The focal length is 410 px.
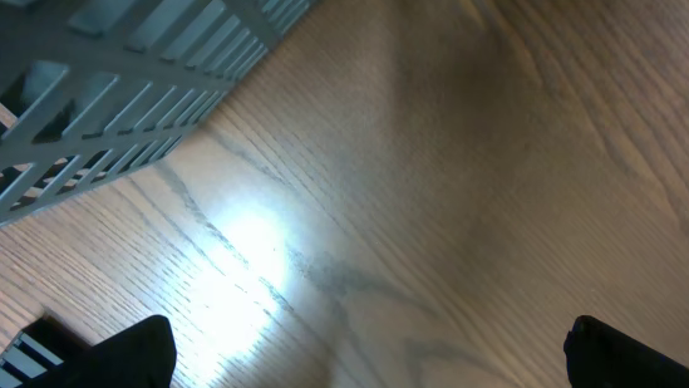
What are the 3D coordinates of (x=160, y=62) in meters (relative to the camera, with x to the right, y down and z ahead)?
(-0.063, -0.045, 0.143)

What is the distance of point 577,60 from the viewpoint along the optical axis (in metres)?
0.295

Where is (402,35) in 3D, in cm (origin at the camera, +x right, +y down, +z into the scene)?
(4.3, -11.5, 29.6)

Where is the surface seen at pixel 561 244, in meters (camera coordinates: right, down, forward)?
(0.174, 0.040, 0.315)

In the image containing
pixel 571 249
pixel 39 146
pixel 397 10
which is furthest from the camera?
pixel 571 249

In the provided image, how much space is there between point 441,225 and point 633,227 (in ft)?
0.511

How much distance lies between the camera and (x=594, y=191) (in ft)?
1.011

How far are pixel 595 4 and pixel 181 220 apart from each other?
35.0 cm

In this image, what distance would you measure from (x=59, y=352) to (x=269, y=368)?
160mm

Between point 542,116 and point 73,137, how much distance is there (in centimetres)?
29.3

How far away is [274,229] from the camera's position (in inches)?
12.52

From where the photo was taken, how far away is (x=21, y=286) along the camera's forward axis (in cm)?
32.9

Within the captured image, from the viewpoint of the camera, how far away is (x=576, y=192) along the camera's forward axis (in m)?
0.309

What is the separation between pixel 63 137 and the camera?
0.132 m

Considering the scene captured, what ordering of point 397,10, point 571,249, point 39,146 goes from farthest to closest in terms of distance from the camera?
point 571,249
point 397,10
point 39,146

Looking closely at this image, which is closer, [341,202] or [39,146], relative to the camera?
[39,146]

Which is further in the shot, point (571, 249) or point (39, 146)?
point (571, 249)

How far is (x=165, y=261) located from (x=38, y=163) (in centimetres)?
20.2

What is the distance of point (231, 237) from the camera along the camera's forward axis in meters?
0.320

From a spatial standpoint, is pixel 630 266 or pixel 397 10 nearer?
pixel 397 10

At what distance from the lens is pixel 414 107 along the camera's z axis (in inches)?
11.91

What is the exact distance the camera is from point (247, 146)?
1.015 feet

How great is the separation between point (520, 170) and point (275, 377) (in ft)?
0.845
